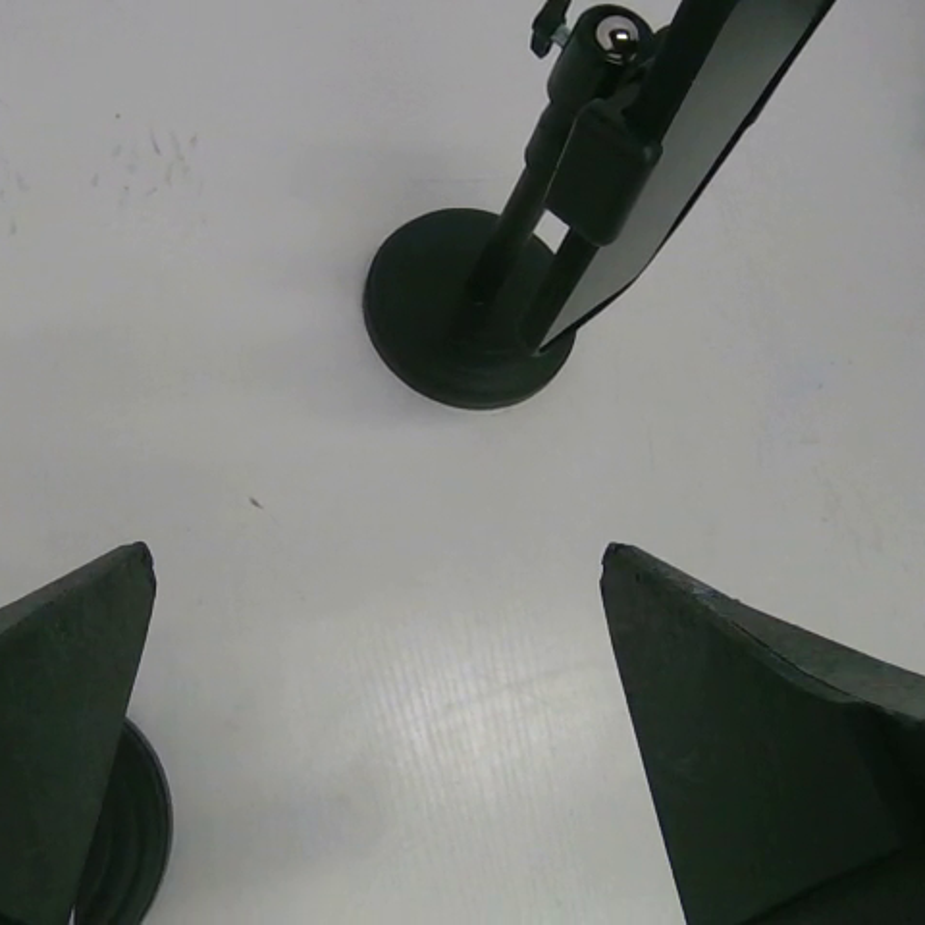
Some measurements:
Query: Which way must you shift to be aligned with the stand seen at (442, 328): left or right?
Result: Should be right.
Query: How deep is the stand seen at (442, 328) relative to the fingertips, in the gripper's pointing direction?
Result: 8.3 in forward.
